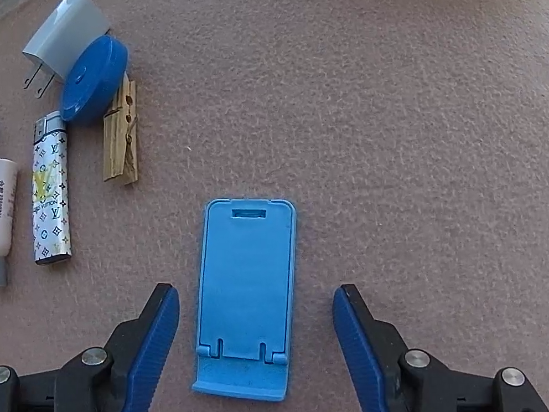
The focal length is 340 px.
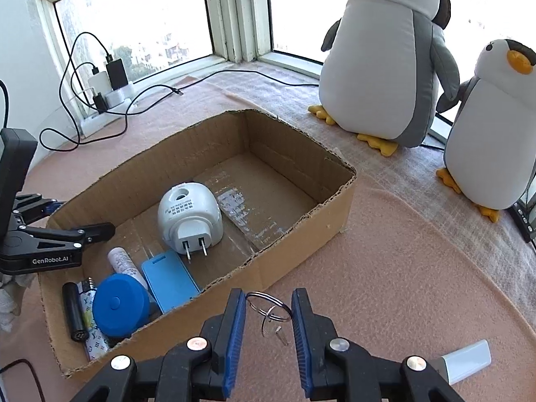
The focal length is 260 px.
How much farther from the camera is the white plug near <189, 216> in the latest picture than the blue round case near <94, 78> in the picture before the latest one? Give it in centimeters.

4.0

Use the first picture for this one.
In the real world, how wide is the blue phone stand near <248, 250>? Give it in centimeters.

3.7

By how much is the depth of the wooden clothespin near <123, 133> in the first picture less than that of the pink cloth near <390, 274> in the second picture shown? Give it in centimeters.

5.5

